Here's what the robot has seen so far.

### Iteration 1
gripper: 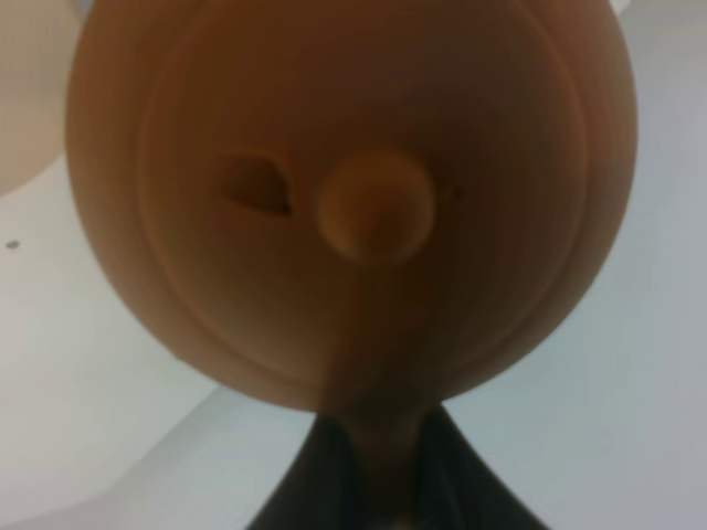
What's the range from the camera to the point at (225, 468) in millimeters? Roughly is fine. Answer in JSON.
{"answer_mm": 365}
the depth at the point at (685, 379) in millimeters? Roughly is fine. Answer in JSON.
{"answer_mm": 307}

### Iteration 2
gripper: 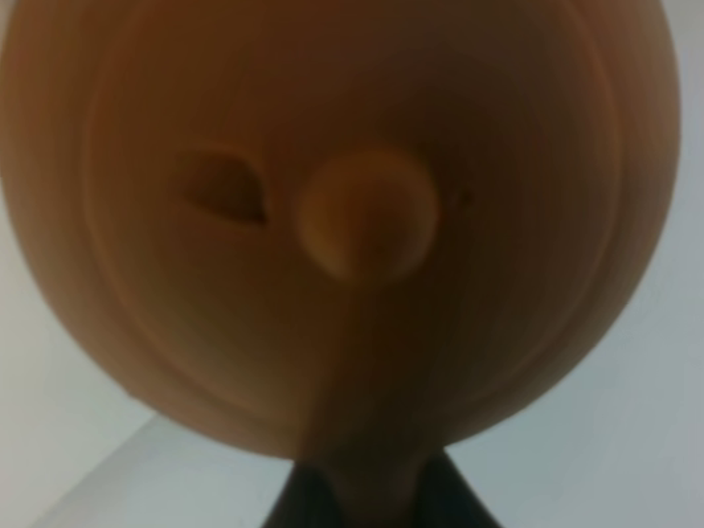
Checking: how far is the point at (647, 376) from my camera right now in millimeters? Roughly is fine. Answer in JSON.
{"answer_mm": 295}
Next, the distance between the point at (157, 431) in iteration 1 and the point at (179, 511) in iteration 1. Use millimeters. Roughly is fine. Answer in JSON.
{"answer_mm": 47}

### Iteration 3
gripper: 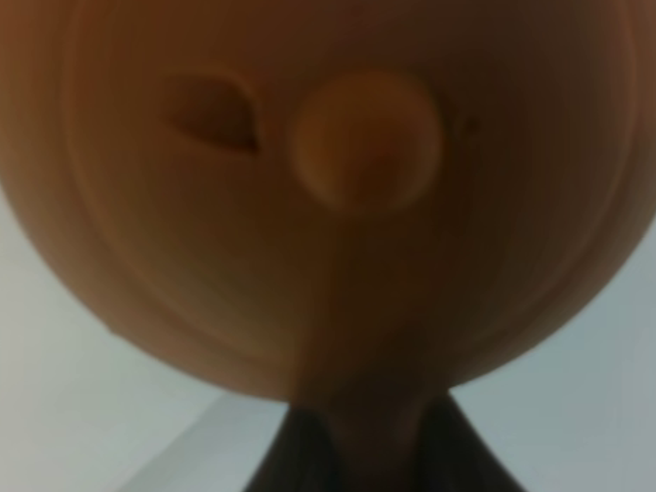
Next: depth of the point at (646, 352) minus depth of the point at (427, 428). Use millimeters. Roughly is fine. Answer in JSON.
{"answer_mm": 217}
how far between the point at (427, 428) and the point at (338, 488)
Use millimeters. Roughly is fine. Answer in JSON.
{"answer_mm": 13}
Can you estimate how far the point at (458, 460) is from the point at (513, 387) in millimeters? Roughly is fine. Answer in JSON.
{"answer_mm": 262}

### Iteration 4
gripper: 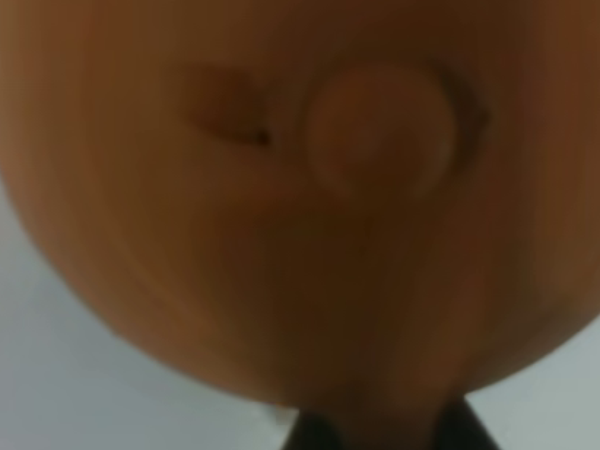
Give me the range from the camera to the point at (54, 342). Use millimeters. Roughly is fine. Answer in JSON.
{"answer_mm": 208}
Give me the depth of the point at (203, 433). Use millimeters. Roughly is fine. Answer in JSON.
{"answer_mm": 244}
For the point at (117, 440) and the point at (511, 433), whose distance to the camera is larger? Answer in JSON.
{"answer": "point at (511, 433)"}
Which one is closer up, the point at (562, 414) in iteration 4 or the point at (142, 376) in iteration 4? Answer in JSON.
{"answer": "point at (142, 376) in iteration 4"}
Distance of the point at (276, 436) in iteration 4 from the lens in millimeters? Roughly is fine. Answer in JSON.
{"answer_mm": 259}
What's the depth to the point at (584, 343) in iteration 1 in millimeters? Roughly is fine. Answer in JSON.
{"answer_mm": 311}
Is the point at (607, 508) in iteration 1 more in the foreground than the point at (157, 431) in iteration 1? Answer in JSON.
{"answer": true}
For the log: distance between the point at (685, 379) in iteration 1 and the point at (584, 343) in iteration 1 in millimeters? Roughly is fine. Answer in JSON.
{"answer_mm": 47}
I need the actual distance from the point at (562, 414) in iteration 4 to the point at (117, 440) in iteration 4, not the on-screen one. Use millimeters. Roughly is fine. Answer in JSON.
{"answer_mm": 174}
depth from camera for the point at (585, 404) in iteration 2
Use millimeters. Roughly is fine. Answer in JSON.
{"answer_mm": 302}
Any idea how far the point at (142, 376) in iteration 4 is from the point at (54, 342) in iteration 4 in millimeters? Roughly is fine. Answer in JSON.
{"answer_mm": 26}
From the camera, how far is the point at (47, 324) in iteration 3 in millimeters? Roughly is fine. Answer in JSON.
{"answer_mm": 328}
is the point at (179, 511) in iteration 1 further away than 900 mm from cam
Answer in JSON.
{"answer": false}
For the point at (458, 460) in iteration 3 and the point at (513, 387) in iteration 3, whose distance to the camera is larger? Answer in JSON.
{"answer": "point at (513, 387) in iteration 3"}
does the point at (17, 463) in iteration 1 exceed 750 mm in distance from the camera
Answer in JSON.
{"answer": false}
